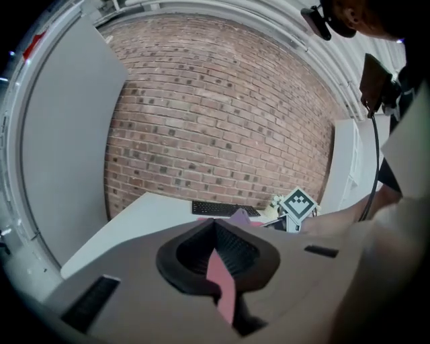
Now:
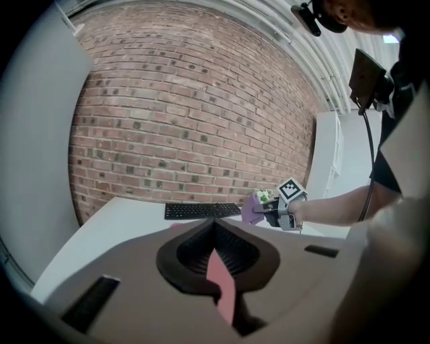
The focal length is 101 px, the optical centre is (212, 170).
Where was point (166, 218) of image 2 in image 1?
[193, 212]
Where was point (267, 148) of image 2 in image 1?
[286, 156]
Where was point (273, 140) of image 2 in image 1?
[292, 148]
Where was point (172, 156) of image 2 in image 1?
[200, 160]
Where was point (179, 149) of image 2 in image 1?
[207, 154]
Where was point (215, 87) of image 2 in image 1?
[239, 100]
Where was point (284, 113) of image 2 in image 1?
[302, 122]
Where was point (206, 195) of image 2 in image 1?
[227, 196]
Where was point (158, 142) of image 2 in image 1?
[189, 147]
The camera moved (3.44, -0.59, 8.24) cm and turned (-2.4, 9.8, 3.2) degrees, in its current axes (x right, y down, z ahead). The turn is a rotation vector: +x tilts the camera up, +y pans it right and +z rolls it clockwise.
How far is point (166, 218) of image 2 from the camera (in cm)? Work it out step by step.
Same point in image 1: (193, 212)
Lens distortion: too large to triangulate
Depth by eye: about 39.9 cm
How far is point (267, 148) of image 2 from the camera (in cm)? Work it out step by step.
Same point in image 1: (286, 156)
Lens distortion: too large to triangulate
Depth by eye: about 70.7 cm
